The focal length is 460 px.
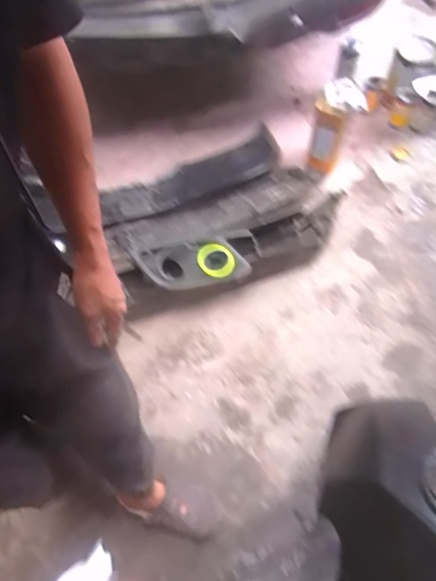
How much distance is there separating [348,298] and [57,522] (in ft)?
3.249

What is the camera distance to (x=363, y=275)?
1.418 m

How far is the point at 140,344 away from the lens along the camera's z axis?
4.315 ft

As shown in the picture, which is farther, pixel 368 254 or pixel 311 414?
pixel 368 254

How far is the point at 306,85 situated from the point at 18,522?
6.131ft

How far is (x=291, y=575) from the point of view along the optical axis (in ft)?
3.497

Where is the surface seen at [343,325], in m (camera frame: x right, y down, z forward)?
(0.368, 0.103, 1.347)

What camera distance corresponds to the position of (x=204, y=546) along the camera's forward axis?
112.4cm

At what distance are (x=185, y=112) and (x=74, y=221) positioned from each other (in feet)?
4.161

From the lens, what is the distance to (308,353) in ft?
4.304

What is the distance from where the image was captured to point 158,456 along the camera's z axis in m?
1.152

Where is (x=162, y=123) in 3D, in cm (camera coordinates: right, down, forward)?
(-20.5, -62.0, 170.1)

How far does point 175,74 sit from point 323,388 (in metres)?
1.143

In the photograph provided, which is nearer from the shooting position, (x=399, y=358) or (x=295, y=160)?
(x=399, y=358)

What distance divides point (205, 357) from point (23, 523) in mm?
602

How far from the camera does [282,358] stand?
130.8 cm

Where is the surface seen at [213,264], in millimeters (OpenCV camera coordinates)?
(-12, -74, 1298)

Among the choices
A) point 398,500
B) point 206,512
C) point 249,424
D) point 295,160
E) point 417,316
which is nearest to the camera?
point 398,500

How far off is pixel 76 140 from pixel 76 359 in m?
0.292

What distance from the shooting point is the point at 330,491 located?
30.96 inches

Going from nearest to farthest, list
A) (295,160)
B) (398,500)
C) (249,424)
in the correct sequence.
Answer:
1. (398,500)
2. (249,424)
3. (295,160)

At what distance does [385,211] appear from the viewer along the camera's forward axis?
1.523 m

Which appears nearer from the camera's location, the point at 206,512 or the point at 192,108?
the point at 206,512
